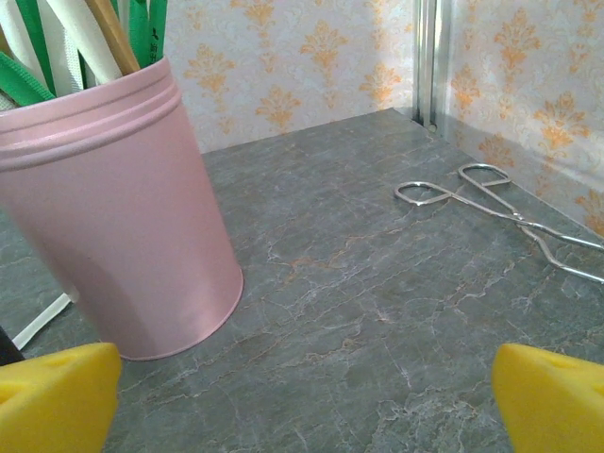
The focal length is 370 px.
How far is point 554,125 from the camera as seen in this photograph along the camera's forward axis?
1.146ft

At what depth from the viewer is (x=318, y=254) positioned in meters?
0.286

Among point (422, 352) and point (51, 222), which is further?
point (422, 352)

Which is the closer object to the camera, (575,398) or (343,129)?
(575,398)

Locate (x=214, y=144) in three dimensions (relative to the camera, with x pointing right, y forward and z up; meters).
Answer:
(-0.120, 0.483, 0.103)

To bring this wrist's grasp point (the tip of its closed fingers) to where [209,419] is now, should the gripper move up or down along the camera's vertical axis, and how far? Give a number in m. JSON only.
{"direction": "down", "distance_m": 0.067}

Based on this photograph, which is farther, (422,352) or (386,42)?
(386,42)

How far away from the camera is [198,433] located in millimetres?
186

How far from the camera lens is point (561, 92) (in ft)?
1.091

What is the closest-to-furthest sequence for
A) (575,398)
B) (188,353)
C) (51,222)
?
(575,398) < (51,222) < (188,353)

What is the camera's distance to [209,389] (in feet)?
0.675

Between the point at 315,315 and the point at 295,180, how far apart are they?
18.3 cm

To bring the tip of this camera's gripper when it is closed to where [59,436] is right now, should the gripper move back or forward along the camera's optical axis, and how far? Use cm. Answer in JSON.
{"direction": "back", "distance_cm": 2.1}

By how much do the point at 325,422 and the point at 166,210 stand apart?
0.436 feet

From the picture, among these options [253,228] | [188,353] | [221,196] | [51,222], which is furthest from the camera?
[221,196]

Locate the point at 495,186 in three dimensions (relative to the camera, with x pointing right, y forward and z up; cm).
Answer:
(16.7, 32.3, 3.3)

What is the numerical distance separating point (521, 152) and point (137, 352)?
0.409 metres

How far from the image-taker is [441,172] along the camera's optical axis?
35.8cm

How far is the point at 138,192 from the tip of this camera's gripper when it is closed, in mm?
124

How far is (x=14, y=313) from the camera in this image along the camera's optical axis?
0.281 meters

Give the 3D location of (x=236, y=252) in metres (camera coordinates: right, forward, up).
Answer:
(-0.057, 0.302, -0.024)

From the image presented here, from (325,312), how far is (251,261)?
0.081 metres

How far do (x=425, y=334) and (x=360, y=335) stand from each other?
3.7 cm

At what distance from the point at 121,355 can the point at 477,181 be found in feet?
1.033

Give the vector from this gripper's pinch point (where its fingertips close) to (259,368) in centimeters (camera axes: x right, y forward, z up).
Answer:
(-2.7, 11.9, -4.8)

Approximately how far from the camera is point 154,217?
18.5cm

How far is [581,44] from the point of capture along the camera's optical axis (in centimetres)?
30.4
